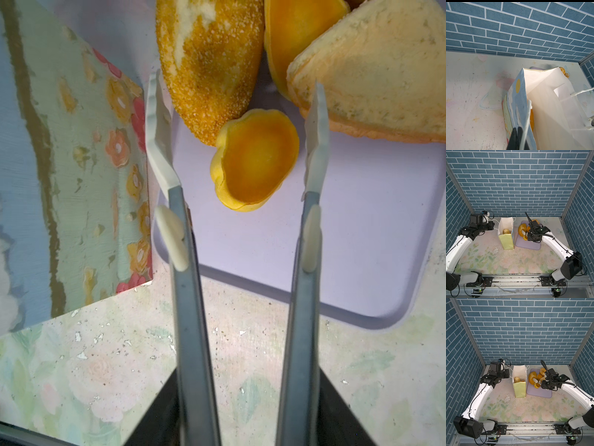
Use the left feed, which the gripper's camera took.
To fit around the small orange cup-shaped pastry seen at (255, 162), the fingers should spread 3.5 in.
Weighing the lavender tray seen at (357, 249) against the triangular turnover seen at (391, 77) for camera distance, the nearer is the triangular turnover.
